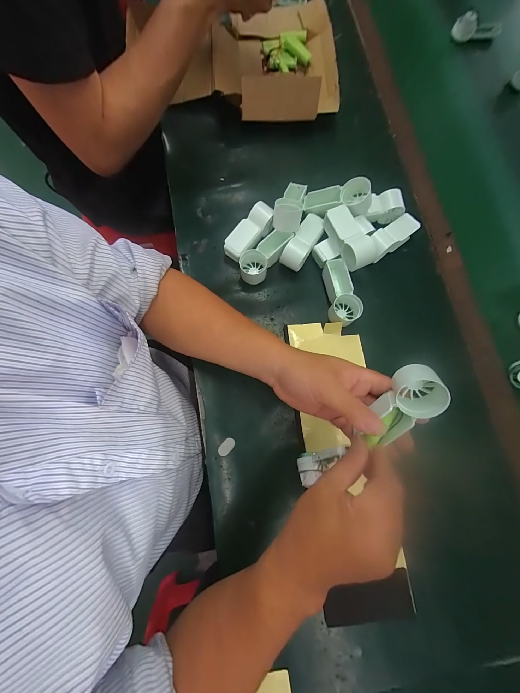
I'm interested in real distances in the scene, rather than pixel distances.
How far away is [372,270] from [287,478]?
32.8 centimetres

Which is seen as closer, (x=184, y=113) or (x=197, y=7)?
(x=197, y=7)

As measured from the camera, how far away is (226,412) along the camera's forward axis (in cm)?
35.8

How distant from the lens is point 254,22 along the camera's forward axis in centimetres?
52.4

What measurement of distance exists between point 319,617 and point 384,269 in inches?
18.66

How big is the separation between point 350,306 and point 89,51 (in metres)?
0.446

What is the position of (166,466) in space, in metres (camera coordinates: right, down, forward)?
(-0.101, 0.129, 0.272)

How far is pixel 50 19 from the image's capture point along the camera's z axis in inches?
10.08

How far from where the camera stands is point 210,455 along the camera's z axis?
33.8cm

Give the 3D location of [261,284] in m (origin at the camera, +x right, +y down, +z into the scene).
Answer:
(0.000, -0.094, 0.405)

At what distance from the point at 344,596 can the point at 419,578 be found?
0.121 metres

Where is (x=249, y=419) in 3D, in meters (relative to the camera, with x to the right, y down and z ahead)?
(-0.016, 0.103, 0.360)

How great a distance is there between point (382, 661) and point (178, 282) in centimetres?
50.1

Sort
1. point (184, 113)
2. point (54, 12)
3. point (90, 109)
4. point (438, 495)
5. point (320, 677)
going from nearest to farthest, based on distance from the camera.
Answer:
point (54, 12), point (320, 677), point (90, 109), point (438, 495), point (184, 113)

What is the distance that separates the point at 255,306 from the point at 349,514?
282 millimetres

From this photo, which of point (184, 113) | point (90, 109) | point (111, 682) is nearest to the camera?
point (111, 682)

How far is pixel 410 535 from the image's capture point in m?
0.399

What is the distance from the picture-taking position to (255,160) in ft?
1.531

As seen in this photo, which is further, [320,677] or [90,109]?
[90,109]

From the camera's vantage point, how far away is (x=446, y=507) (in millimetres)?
406

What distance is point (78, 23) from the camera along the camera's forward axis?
291mm

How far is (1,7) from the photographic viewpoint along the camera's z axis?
0.245m
